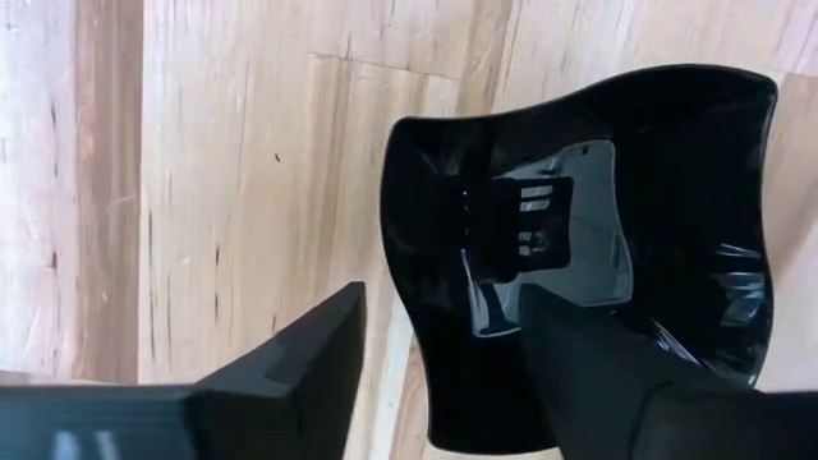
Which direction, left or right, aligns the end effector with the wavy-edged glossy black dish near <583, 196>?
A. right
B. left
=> A
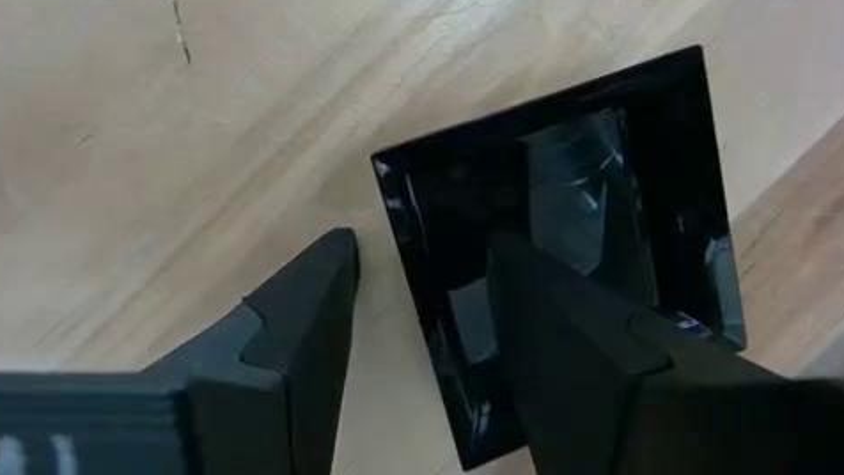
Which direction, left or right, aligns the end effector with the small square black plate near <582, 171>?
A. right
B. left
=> A
